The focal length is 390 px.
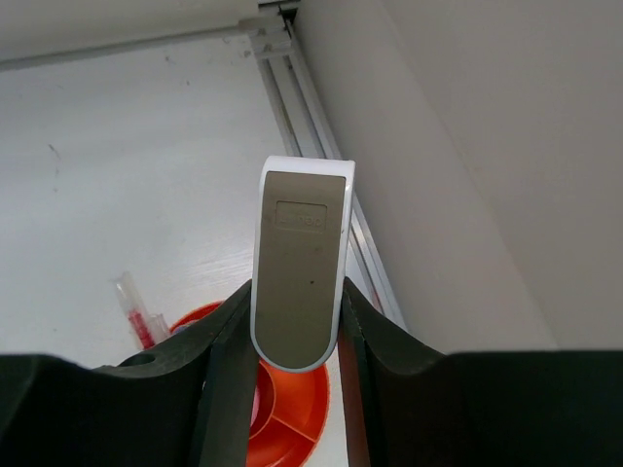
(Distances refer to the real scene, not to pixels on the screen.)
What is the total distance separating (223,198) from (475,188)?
0.889ft

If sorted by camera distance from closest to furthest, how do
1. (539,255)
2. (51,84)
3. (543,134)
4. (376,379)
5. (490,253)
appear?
(376,379)
(543,134)
(539,255)
(490,253)
(51,84)

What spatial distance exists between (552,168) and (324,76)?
0.36 metres

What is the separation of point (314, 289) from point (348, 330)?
0.02m

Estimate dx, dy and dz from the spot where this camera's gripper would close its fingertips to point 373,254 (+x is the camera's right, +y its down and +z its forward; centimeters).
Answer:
(7.9, 0.3, 32.5)

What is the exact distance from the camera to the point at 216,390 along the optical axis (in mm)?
84

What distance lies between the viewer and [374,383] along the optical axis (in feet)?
0.22

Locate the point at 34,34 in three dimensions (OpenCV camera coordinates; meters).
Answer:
(-0.334, -0.241, 0.455)

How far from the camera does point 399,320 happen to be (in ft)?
1.49

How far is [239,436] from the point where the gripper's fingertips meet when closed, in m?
0.06

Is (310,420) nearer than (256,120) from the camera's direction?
Yes

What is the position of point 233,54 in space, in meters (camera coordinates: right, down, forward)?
(-0.106, -0.239, 0.504)

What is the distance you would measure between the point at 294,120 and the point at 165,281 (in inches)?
10.01

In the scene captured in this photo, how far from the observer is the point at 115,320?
15.34 inches

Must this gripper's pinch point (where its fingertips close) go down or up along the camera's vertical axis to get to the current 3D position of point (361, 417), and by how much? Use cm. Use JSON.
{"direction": "down", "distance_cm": 2.2}

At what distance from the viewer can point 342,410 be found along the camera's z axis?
39.2 cm

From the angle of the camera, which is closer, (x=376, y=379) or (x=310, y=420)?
(x=376, y=379)

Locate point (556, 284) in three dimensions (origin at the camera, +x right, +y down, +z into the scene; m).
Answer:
(0.159, 0.032, 0.249)

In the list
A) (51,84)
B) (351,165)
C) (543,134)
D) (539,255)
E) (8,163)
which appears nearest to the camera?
(351,165)

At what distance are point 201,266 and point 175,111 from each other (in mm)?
198

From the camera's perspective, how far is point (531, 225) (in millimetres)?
257

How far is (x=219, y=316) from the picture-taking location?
10.2cm

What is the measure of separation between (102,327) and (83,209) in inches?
5.19

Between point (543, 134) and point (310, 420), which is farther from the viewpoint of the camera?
point (310, 420)

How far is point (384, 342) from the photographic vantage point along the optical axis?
0.274 feet

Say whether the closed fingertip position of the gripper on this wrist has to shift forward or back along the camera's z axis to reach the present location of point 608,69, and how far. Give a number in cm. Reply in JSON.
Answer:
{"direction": "forward", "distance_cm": 4.0}

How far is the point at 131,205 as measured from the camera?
16.81 inches
